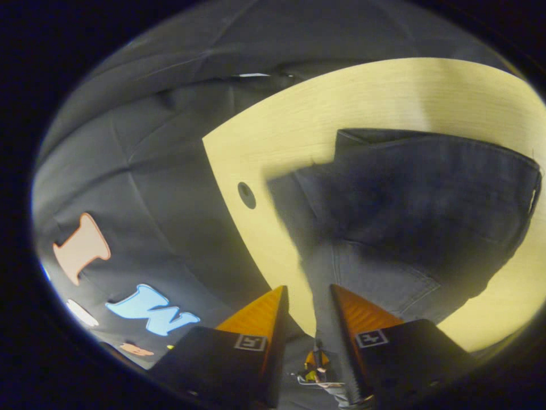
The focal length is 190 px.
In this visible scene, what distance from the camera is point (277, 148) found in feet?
0.70

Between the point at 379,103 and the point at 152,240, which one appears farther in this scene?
the point at 152,240

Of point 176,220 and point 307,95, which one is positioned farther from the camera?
point 176,220

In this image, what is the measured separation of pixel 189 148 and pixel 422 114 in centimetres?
53.7

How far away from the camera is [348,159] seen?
0.15 metres

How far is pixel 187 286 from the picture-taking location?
1.764ft

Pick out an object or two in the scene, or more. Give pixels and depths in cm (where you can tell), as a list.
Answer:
- jeans [417, 199]
- table [394, 91]: 8.4 cm

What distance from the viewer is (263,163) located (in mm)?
250

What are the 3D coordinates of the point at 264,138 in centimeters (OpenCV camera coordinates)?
(-1.4, -9.7, 22.2)

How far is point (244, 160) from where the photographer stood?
283 mm

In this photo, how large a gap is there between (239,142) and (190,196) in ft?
1.06

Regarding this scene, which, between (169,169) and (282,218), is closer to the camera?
(282,218)

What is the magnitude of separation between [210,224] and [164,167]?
25.1cm

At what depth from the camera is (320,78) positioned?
0.12 metres

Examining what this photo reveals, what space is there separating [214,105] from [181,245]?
48.3 centimetres

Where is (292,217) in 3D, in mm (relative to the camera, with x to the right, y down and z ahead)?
(28, 20, 262)

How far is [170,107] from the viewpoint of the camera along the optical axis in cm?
36.2

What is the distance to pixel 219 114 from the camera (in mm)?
468
